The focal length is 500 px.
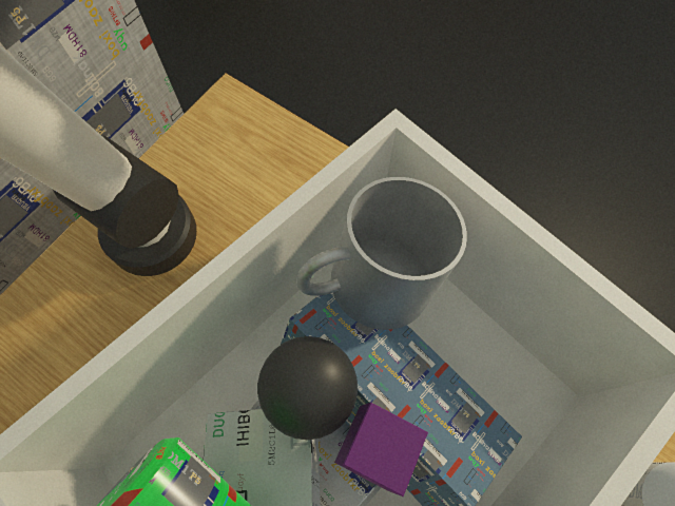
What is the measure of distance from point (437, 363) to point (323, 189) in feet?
0.56

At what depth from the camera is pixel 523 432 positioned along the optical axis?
0.48 metres

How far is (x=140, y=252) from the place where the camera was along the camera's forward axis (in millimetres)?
513

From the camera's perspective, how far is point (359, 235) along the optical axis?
1.422 ft

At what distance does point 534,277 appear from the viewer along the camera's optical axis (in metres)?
0.41

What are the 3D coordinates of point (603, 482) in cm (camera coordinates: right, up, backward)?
(16.7, -14.4, -31.4)

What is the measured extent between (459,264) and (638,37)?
139.9 cm

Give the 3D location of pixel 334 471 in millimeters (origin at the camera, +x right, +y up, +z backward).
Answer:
(-2, -177, -405)

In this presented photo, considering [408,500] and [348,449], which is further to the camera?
[408,500]

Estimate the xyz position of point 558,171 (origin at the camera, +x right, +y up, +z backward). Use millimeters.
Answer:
(572, 212, -1294)

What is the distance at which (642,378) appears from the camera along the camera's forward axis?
0.39 meters

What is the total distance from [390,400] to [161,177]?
0.902 ft

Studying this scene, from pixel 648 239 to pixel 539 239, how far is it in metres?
1.04

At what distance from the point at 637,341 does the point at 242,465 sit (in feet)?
1.01

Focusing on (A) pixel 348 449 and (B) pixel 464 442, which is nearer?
(A) pixel 348 449

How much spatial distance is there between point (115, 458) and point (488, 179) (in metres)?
1.08

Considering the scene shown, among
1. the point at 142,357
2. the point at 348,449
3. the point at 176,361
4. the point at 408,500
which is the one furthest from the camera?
the point at 408,500

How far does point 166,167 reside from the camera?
593 mm

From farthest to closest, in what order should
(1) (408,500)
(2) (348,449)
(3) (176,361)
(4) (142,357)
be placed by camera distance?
(1) (408,500) → (3) (176,361) → (4) (142,357) → (2) (348,449)

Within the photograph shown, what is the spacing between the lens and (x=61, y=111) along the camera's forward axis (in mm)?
342

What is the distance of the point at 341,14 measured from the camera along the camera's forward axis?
1500 millimetres

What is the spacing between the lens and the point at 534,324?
0.46 meters

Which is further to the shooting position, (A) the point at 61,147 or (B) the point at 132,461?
(B) the point at 132,461
